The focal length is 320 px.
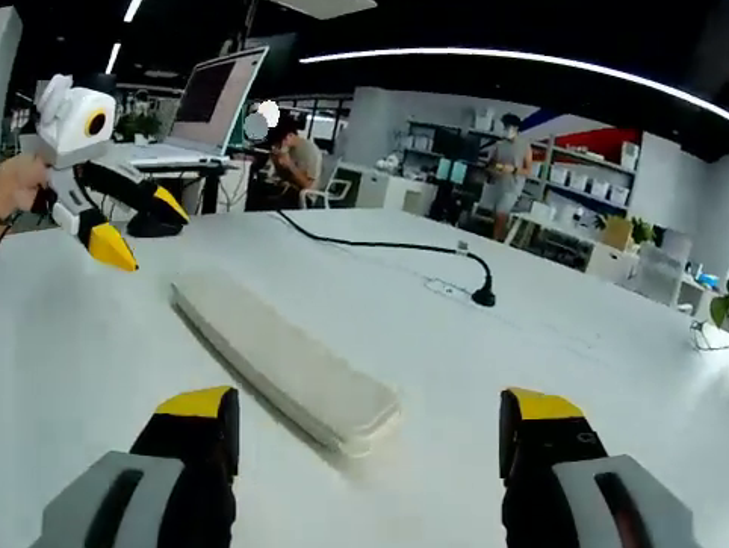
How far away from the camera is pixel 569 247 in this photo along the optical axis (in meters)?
2.718

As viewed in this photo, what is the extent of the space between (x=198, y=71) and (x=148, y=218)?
51.8cm

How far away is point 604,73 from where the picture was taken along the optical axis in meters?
2.273

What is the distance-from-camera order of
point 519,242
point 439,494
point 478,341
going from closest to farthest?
1. point 439,494
2. point 478,341
3. point 519,242

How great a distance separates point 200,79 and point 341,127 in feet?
16.584

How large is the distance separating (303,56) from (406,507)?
18.272 ft

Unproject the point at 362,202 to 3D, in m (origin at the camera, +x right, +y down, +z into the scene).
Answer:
(-0.026, -0.781, 3.407)

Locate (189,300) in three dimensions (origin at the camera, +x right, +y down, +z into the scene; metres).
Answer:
(-0.154, 0.026, 0.251)

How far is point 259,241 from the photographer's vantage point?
1.711ft

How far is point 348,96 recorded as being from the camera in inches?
200.89

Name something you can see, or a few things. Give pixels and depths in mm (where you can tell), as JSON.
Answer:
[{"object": "black cable", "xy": [390, 245]}, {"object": "cutlery case", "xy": [288, 364], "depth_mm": 209}, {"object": "laptop", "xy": [206, 106], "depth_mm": 595}]

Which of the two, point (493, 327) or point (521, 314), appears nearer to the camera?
point (493, 327)

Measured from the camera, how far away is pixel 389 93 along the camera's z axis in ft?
16.149

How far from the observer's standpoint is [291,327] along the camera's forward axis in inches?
9.92

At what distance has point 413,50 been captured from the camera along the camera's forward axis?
3435 mm

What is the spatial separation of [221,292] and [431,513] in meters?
0.247

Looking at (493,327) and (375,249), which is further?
(375,249)

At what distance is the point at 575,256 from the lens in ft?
8.733
